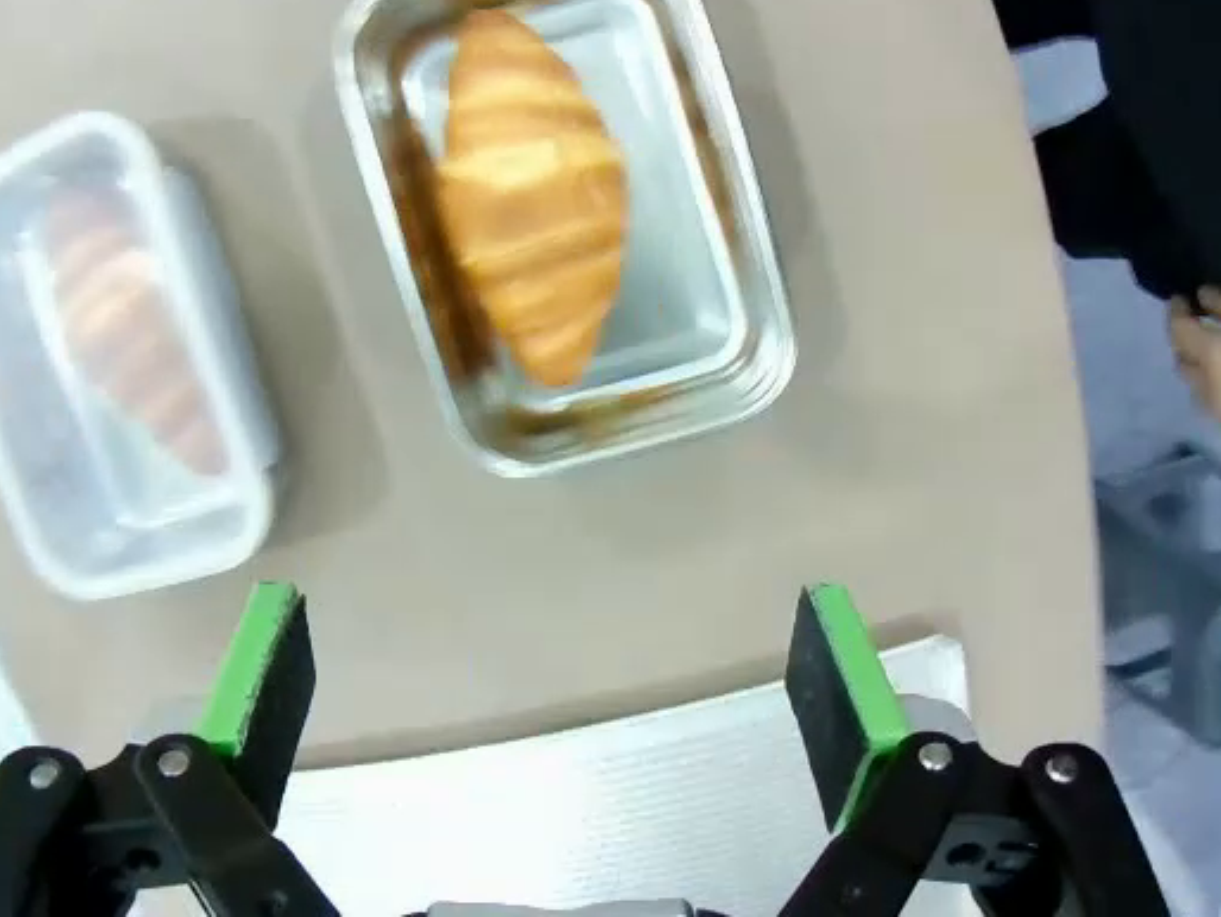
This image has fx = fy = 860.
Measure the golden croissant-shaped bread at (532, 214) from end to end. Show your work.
Physical size ≈ 13.4 cm
Endpoints: (532, 29), (532, 378)
Size in pixels = 378 − 29 = 349 px
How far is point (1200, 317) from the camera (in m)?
0.389
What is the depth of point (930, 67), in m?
0.319
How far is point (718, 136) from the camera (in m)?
0.302
